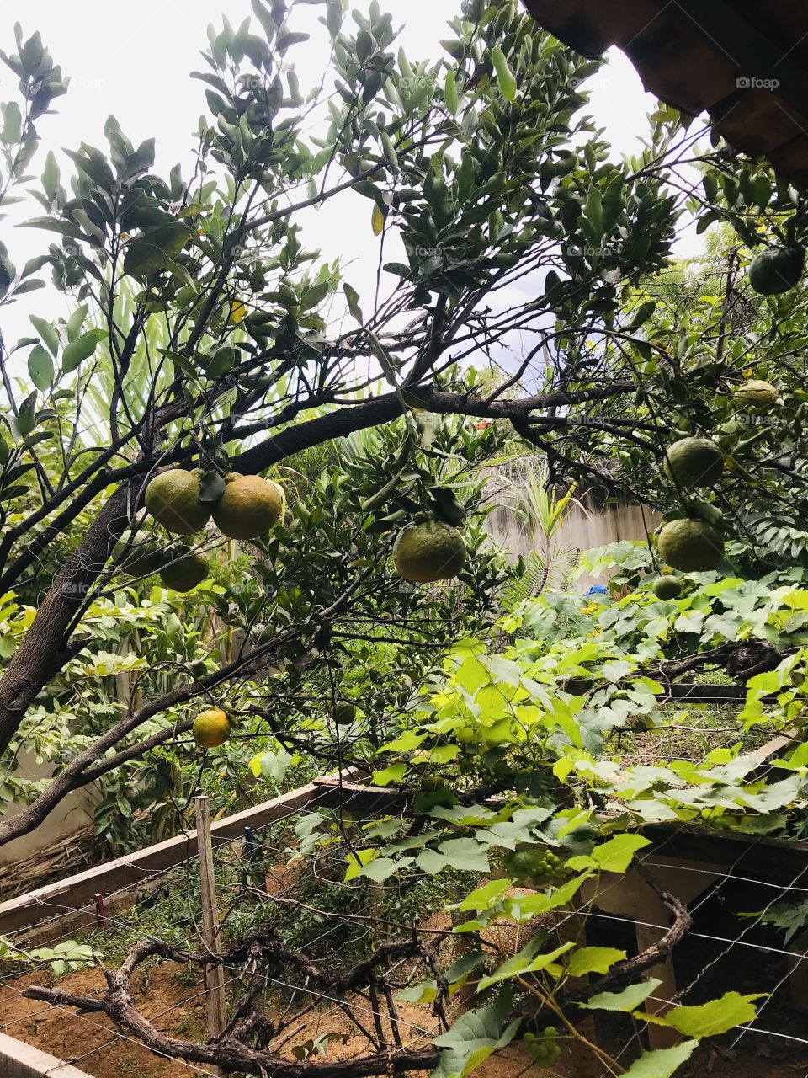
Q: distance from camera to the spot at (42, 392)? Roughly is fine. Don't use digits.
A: two hundred twenty-two centimetres
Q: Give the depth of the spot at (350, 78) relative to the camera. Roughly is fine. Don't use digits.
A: two hundred thirty-four centimetres
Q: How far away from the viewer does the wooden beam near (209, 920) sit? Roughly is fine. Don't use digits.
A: three hundred thirty-eight centimetres
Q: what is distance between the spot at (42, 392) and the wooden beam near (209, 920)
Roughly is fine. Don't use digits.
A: two hundred eleven centimetres
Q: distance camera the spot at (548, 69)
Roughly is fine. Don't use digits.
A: two hundred fifty-two centimetres
